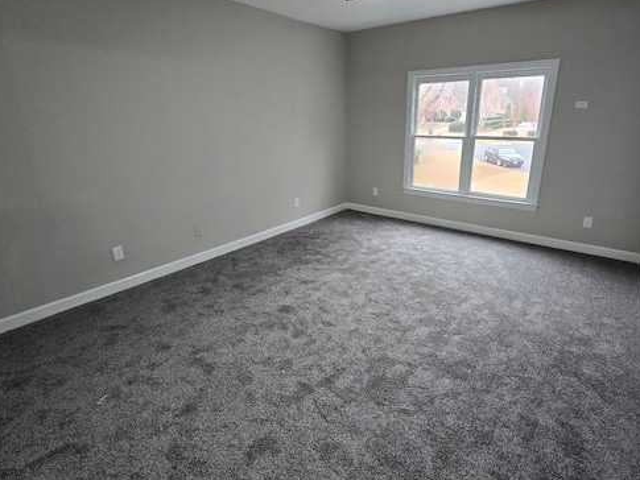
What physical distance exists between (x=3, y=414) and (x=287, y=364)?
1.46 metres

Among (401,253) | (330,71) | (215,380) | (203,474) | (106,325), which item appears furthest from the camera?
(330,71)

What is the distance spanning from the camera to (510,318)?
2580mm

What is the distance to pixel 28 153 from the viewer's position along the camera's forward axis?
2.61 metres

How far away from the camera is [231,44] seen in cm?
354

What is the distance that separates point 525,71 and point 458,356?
3219mm

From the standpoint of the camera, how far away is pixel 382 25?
4357 millimetres

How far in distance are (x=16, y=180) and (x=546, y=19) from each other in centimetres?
483

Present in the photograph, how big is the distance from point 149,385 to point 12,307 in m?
1.44

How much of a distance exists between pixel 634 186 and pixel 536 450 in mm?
3041

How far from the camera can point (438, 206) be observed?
183 inches

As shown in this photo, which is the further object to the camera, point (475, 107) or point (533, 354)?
point (475, 107)

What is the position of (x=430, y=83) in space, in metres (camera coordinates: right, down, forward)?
(1.46, -2.05, 4.29)

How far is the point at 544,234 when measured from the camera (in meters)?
3.86

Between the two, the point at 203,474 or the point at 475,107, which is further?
the point at 475,107

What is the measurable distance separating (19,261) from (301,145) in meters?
3.03

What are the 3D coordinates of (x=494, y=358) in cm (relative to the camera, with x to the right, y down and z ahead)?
(113, 75, 218)

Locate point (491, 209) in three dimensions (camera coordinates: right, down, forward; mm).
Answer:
(2188, -402, 4193)

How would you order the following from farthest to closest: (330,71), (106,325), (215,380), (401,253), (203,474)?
1. (330,71)
2. (401,253)
3. (106,325)
4. (215,380)
5. (203,474)

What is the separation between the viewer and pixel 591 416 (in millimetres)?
1728

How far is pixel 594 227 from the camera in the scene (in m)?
3.49

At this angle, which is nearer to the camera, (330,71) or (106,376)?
(106,376)

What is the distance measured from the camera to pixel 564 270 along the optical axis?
3.25m
